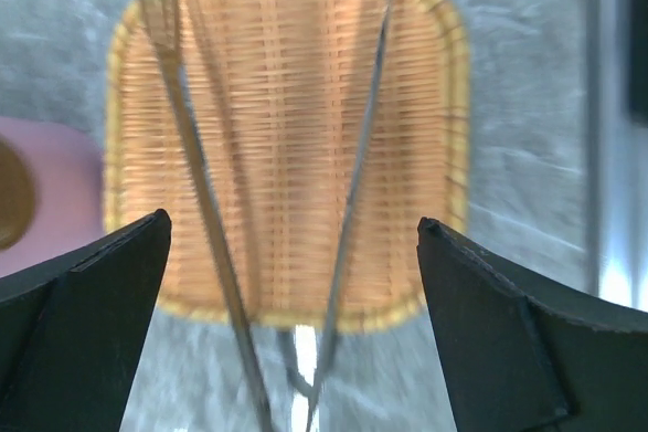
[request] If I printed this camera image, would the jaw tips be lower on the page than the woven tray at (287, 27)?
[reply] Yes.
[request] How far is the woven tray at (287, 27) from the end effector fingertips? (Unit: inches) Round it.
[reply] The distance separating the woven tray from the fingertips is 5 in.
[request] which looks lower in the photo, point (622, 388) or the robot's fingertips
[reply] Point (622, 388) is lower in the photo.
